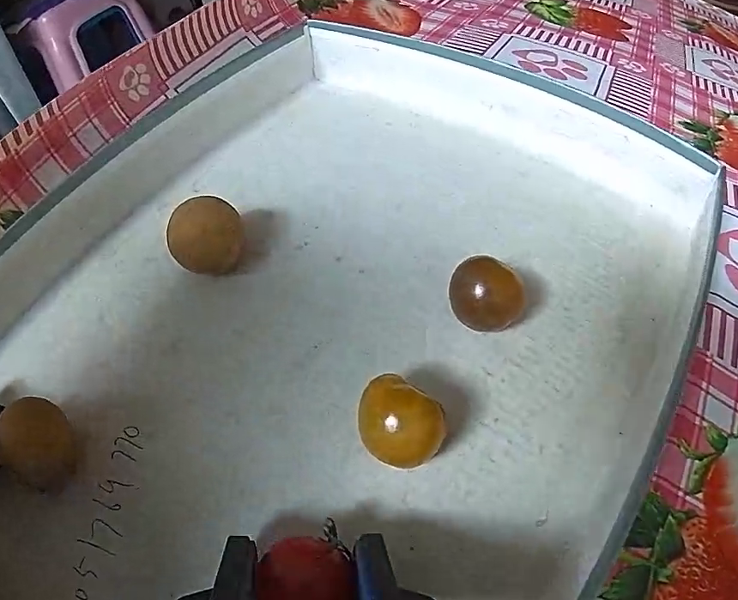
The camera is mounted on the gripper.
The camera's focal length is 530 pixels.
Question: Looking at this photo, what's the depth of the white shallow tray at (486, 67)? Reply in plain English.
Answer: It's about 0.217 meters away.

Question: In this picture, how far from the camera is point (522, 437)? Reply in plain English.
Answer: The camera is 0.139 meters from point (522, 437).

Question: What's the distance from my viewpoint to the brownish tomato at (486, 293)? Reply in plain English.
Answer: Looks like 0.149 meters.

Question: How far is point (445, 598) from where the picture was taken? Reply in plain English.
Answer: I'd say 0.112 meters.

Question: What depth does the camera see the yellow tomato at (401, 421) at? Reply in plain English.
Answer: Looks like 0.122 meters.

